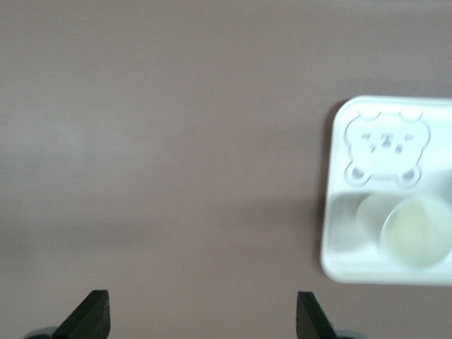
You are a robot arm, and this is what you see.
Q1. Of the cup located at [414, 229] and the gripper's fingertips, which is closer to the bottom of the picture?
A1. The gripper's fingertips are nearer the bottom of the picture than the cup located at [414, 229].

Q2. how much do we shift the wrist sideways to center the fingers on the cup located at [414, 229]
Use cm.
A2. Approximately 22.0 cm to the right.

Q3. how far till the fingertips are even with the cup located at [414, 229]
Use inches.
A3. Estimated 7.2 in.

